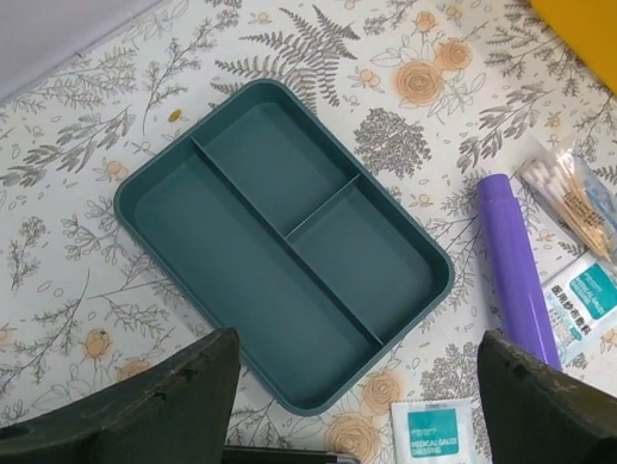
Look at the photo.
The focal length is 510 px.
If this photo were flipped top-to-bottom, on which side of centre would the purple plastic torch-shaped cylinder at (511, 254) be: right or left?
Right
Dragging the purple plastic torch-shaped cylinder at (511, 254) to the right in the image: toward the centre or away from the centre?
Away from the centre
